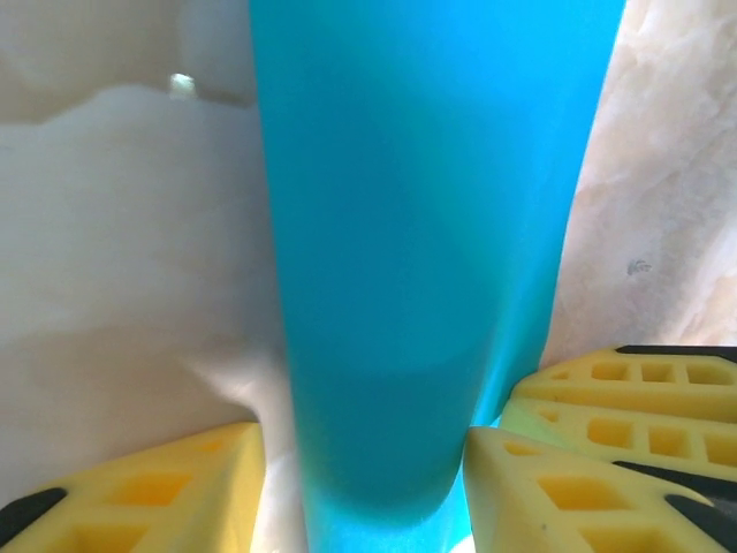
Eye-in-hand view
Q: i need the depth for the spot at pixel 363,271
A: around 0.083 metres
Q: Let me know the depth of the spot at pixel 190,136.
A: around 0.064 metres
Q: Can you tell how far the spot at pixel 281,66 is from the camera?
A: around 0.064 metres
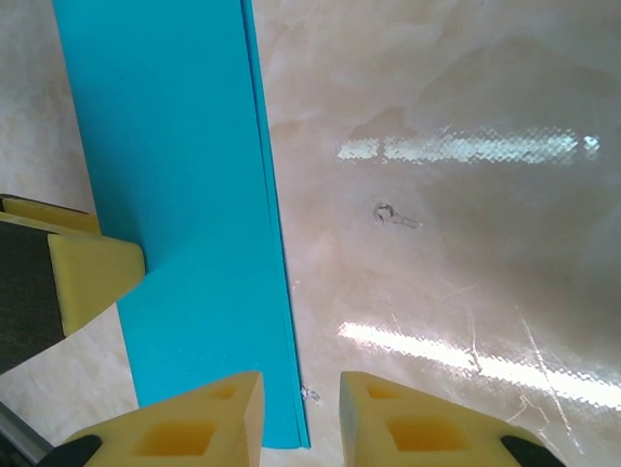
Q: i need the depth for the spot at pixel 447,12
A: around 0.108 metres
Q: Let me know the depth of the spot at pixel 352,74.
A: around 0.126 metres
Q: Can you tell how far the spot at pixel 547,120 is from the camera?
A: around 0.100 metres
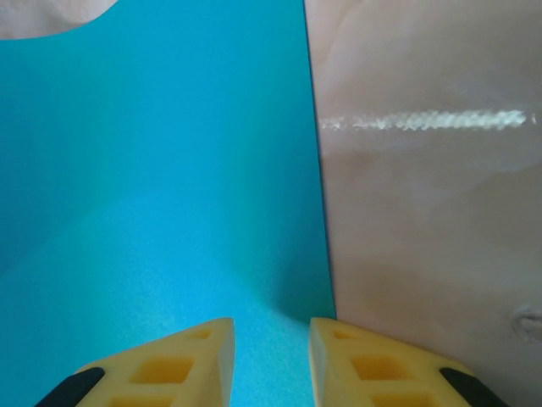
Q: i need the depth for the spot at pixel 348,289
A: around 0.083 metres
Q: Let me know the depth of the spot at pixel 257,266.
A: around 0.098 metres
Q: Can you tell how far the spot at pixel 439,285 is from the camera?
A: around 0.067 metres
